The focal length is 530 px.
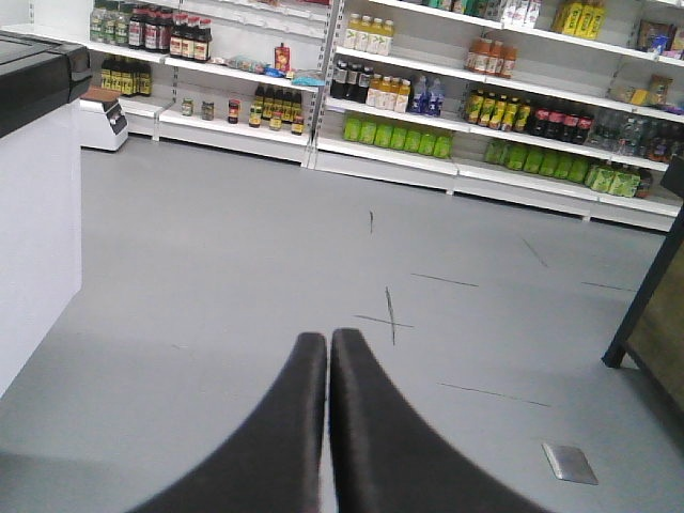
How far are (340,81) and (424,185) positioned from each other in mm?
836

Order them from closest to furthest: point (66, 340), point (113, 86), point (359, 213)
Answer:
point (66, 340) < point (359, 213) < point (113, 86)

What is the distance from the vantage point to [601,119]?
354.3 centimetres

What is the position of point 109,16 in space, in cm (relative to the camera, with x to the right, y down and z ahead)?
(-127.0, -127.6, 311.7)

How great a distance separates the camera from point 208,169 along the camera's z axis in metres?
2.946

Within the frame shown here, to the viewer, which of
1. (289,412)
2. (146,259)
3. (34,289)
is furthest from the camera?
(146,259)

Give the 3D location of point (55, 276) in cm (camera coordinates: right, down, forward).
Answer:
(-50.8, 7.8, 99.8)

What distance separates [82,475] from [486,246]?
2107 mm

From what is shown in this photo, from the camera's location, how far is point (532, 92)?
3448mm

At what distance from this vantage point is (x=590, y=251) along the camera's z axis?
292.1cm

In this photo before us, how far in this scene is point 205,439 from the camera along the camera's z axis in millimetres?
1287

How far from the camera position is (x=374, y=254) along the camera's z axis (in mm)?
2367

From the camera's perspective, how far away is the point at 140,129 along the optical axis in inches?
127.00

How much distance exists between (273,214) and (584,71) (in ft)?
7.664

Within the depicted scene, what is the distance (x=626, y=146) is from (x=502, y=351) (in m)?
2.206

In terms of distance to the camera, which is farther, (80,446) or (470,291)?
(470,291)

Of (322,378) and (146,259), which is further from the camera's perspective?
(146,259)

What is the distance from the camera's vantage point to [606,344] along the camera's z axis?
205.2 cm

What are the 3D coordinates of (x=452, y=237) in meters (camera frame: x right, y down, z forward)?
(0.645, 0.016, 2.726)

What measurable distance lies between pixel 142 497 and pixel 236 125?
2.516 meters

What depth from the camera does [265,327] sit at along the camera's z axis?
1731 mm

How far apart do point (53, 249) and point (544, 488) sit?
127.2cm

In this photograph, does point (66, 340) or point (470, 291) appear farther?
point (470, 291)
